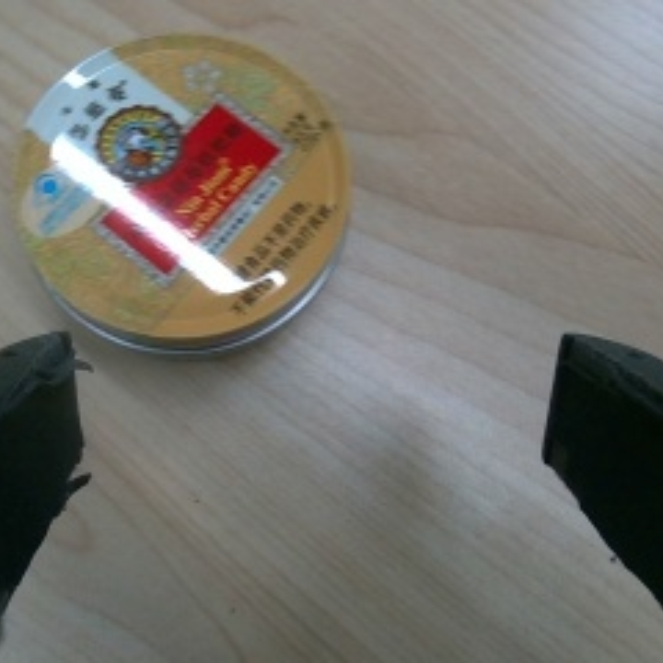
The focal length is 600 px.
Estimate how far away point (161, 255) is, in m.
0.117
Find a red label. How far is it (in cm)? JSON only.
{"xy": [227, 153], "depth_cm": 12.3}
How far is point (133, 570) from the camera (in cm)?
12.4
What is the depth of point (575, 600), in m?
0.125
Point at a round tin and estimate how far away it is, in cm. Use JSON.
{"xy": [180, 183], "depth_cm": 12.1}
